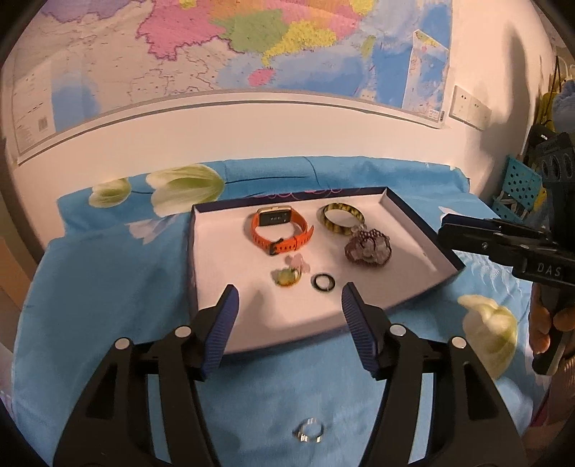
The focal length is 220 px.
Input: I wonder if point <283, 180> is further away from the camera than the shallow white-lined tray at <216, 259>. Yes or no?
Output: yes
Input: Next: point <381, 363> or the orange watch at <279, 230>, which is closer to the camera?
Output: point <381, 363>
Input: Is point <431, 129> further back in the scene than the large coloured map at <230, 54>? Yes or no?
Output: yes
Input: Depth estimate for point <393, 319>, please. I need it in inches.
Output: approx. 7.4 inches
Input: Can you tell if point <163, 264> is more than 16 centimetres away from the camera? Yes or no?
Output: yes
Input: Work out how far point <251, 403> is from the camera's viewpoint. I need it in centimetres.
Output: approx. 12.3 centimetres
